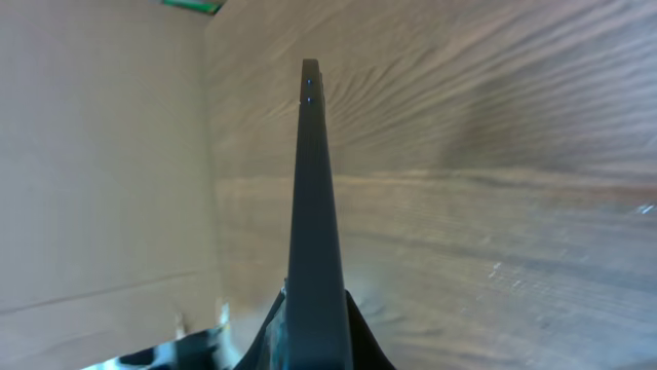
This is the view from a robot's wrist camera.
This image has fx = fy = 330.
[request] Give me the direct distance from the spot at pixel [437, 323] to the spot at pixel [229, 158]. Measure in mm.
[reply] 561 millimetres
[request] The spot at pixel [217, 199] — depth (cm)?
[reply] 83.9 centimetres
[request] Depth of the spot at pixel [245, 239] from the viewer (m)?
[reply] 0.711 metres
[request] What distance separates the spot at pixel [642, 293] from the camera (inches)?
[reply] 8.4 inches
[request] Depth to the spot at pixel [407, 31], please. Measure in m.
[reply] 0.341 metres
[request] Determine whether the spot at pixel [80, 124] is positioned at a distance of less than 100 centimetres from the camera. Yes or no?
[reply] Yes
